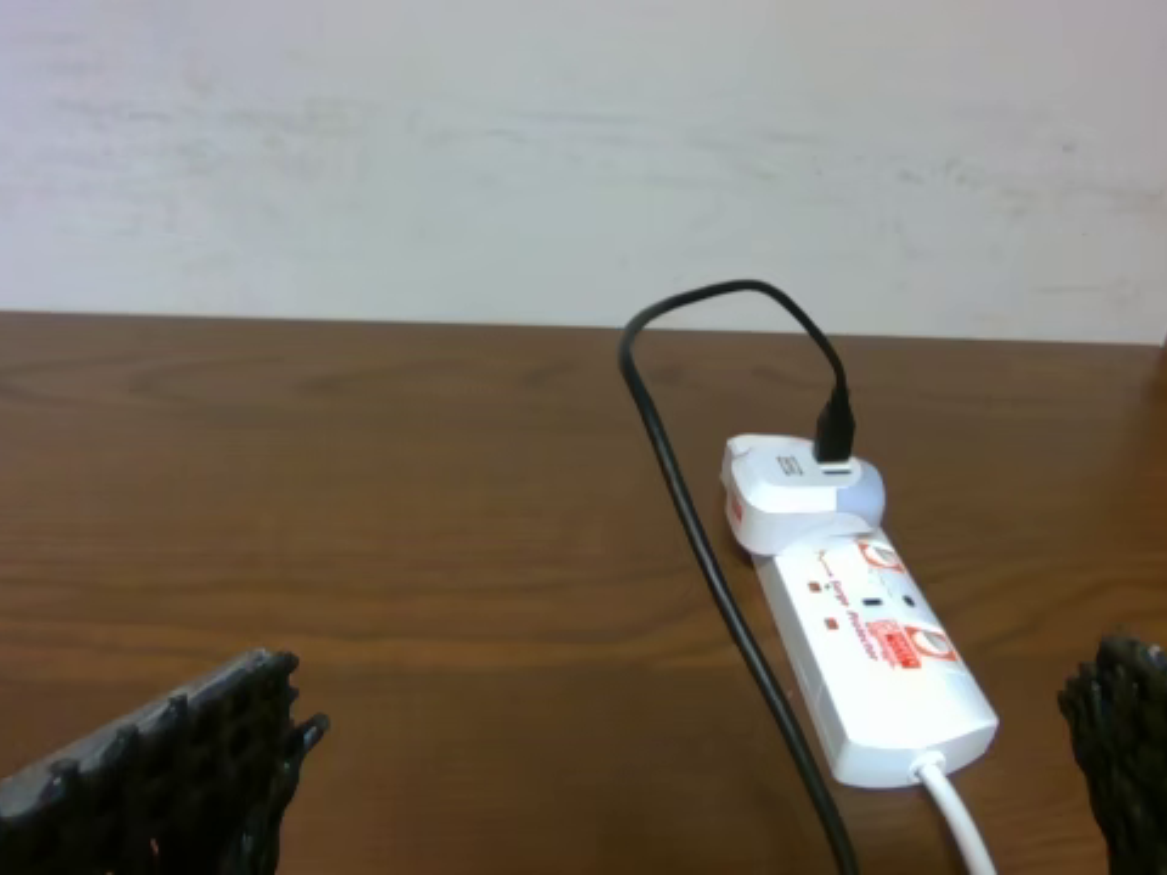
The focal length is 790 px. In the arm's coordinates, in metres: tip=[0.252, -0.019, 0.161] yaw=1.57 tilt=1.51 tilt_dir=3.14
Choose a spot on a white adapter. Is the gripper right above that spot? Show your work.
White adapter: at (903, 715)
Spot straight below the gripper: below the picture
Offset right in the picture ≈ 0.094 m
Offset up in the picture ≈ 0.134 m
Picture right, in the arm's axes = (cos(yaw), sin(yaw)) = (cos(1.57), sin(1.57)) = (0.001, 1.000)
Picture up, in the arm's axes = (-sin(yaw), cos(yaw)) = (-1.000, 0.001)
Move = offset right × picture right + offset up × picture up = 0.094 × (0.001, 1.000) + 0.134 × (-1.000, 0.001) = (-0.134, 0.094) m
New position = tip + move = (0.252, -0.019) + (-0.134, 0.094) = (0.118, 0.075) m
Distance to move = √((-0.134)² + 0.094²) = 0.164 m
Lined up (within 0.02 m)? 0.164 ≥ 0.02, so no
